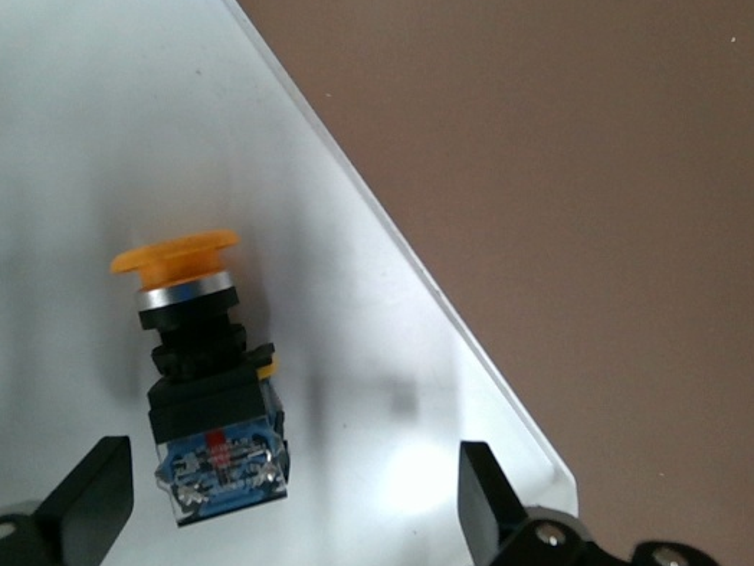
**Tell me whether the hand should shift up or down, as the wrist camera sees it, to point at the button at (202, 370).**
Up

**The button at (202, 370) left of the gripper?**
Yes

**Estimate the camera's range to the button at (202, 370). (Unit: centimeters) Round it.**
16 cm

